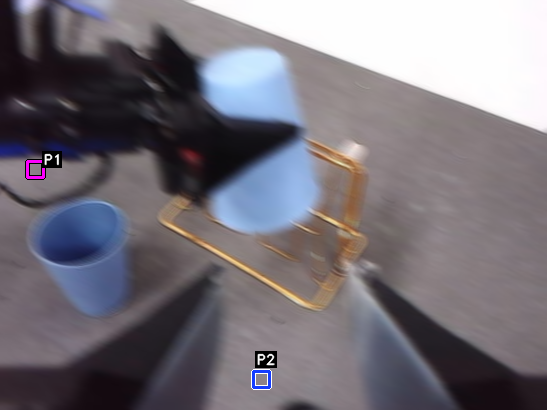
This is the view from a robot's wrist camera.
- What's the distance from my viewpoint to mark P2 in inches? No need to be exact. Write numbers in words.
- Twenty inches
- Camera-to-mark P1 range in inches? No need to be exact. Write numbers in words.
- Twenty-seven inches
